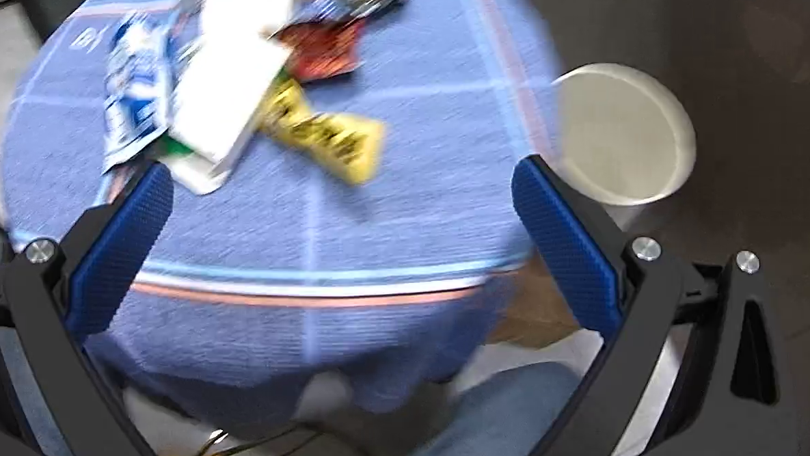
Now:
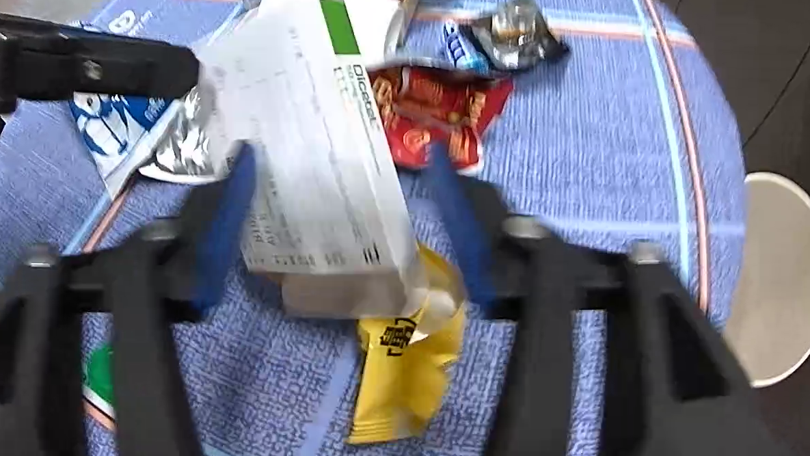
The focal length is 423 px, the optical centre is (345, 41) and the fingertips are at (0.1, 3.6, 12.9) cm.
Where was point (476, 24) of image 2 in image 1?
out of view
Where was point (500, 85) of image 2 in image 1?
[363, 21]
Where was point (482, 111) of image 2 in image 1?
[350, 42]
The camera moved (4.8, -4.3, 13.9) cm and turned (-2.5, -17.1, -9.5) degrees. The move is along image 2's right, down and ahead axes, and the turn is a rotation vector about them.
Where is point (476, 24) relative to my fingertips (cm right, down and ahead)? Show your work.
Same point in image 1: out of view, so can't triangulate
Depth by eye ≈ 23.8 cm
Right of the camera ≈ 7.6 cm
Down from the camera ≈ -0.9 cm
From the fingertips = (right, down, depth) - fingertips = (7.6, -0.9, 23.8) - (0.1, 3.6, 12.9) = (7.5, -4.5, 10.9) cm
Would the fingertips close on that exact spot? no
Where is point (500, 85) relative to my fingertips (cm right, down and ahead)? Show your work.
Same point in image 1: (363, 21)
Lens distortion: small
With the camera's turn undone = (363, 21) rotated by (2.5, 17.1, 9.5) degrees = (500, 15)
Parallax in y = 15 - 85 = -70 px
Pixels from centre = 15 - 41 = -26 px
Depth = (focal length · move down - pixels from centre · move ahead) / parallax = (423 · (-4.3) - (-26) · 13.9) / (-70) = (-1818.9 - (-361.4)) / (-70) = -1457.5 / (-70) = 20.8 cm
Right of the camera ≈ 8.1 cm
Down from the camera ≈ 2.3 cm
From the fingertips = (right, down, depth) - fingertips = (8.1, 2.3, 20.8) - (0.1, 3.6, 12.9) = (8.0, -1.3, 7.9) cm
Would the fingertips close on that exact spot? no
